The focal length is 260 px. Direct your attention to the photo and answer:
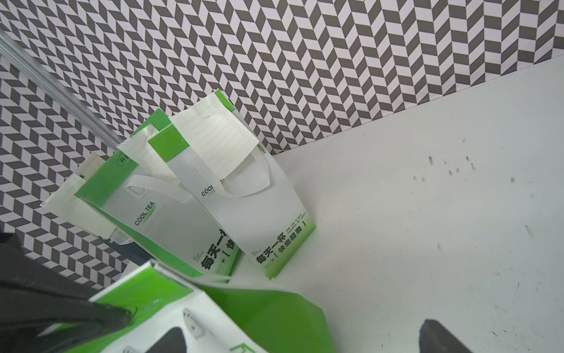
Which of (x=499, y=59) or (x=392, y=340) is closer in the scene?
(x=392, y=340)

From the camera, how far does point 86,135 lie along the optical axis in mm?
742

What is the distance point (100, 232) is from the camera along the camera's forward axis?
1.473 feet

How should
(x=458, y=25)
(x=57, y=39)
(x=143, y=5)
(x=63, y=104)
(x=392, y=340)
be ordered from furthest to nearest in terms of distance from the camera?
(x=63, y=104) > (x=57, y=39) > (x=143, y=5) > (x=458, y=25) > (x=392, y=340)

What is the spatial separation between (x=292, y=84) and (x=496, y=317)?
0.490m

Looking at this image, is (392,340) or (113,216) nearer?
(392,340)

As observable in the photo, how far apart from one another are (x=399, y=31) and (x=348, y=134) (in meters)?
0.199

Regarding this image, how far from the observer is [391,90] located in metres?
0.541

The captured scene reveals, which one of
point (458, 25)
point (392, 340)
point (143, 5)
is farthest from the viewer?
point (143, 5)

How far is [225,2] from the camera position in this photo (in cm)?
49.1

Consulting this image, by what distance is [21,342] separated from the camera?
148 millimetres

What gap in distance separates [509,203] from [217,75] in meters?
0.565

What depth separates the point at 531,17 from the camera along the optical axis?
41.7 centimetres

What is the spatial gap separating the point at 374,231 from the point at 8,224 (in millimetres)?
772

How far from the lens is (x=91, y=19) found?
56.5 cm

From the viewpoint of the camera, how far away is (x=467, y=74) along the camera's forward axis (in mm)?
491

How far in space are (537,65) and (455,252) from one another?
1.263ft

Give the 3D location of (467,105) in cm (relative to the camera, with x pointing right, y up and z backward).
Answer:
(33.9, 12.1, -47.7)

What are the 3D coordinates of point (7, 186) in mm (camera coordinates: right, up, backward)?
(-616, -22, -587)

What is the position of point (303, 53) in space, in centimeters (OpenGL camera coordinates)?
(4.5, 22.8, -52.7)

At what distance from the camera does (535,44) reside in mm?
438

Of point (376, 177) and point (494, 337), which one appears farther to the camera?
point (376, 177)

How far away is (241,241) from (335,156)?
0.889 ft
